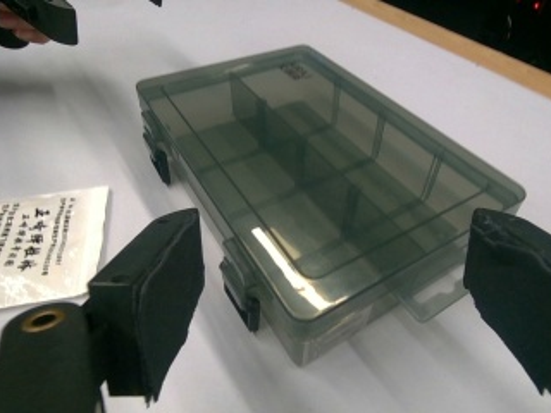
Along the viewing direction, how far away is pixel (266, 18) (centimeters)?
46

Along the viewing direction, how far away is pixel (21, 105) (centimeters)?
31

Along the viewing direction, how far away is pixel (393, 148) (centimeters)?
24

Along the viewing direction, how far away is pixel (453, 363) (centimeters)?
16

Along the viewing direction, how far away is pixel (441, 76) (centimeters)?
35

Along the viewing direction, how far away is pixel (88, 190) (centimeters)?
24

